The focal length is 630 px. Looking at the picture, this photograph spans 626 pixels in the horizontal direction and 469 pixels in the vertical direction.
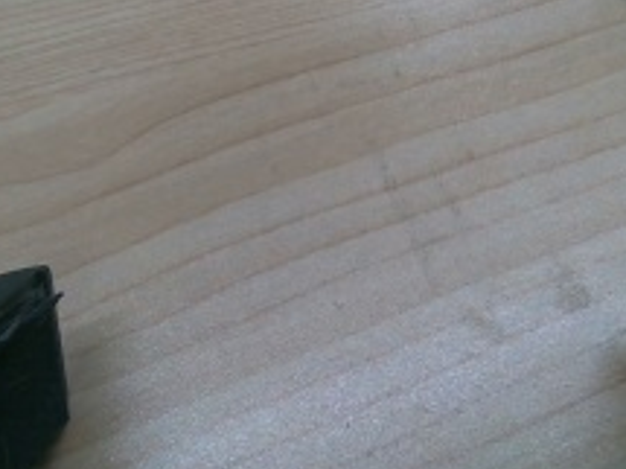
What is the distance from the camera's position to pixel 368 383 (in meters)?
0.099

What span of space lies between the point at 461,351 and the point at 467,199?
2.8cm

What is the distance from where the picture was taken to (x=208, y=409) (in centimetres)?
9.7

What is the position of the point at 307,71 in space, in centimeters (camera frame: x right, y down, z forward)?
(-0.1, -3.3, 12.7)

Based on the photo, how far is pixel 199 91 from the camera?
0.410 ft

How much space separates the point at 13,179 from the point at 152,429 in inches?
2.14

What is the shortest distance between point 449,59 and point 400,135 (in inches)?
0.86

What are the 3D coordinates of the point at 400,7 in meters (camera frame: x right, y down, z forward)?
(0.018, -0.048, 0.136)

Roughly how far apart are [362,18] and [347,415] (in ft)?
0.269

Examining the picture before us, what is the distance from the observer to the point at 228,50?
0.130 meters

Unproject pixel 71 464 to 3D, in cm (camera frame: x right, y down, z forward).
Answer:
(-3.7, 3.5, 9.3)

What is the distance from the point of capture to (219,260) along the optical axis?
0.108 meters

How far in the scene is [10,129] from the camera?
4.74 inches

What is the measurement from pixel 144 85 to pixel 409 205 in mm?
58

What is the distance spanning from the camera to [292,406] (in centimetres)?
9.7

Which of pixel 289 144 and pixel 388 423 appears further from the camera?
pixel 289 144

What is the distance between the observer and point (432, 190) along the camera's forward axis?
0.115m

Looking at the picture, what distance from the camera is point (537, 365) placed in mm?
100

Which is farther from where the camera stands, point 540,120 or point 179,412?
point 540,120

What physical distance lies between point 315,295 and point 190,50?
59mm

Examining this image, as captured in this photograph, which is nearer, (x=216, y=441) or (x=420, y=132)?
(x=216, y=441)
